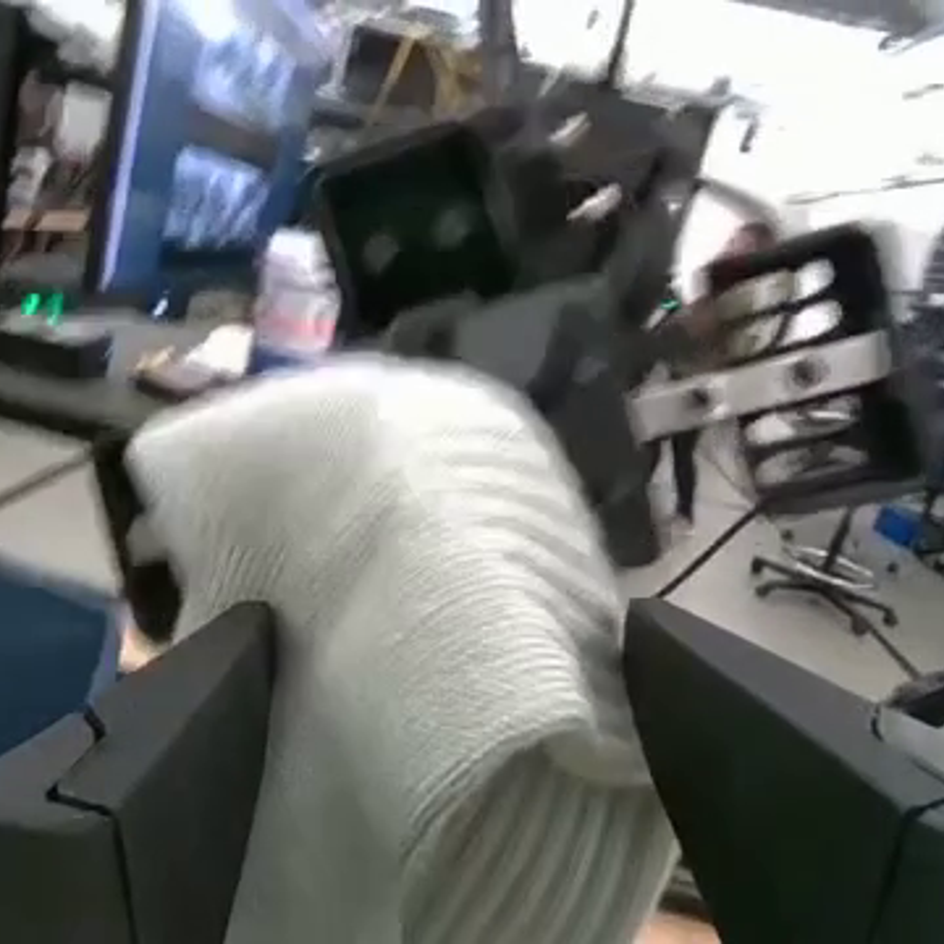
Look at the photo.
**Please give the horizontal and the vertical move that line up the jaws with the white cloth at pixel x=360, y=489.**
Left: 1.0 cm; up: 1.7 cm.

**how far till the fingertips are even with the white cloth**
0.5 cm.

